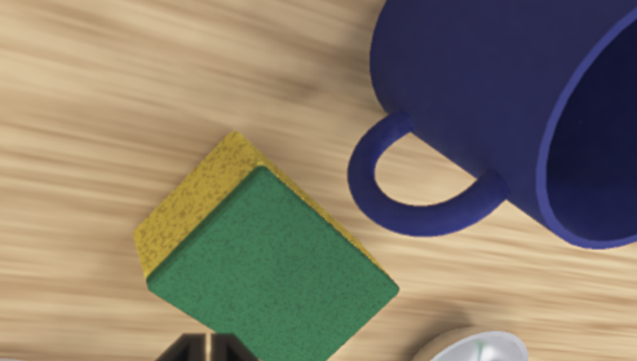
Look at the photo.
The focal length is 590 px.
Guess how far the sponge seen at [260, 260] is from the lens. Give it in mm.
Roughly 212 mm from the viewpoint.
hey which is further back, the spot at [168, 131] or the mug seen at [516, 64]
I'd go with the spot at [168, 131].
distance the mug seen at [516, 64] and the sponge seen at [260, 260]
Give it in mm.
About 105 mm apart.
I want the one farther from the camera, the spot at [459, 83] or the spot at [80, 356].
The spot at [80, 356], I'd say.
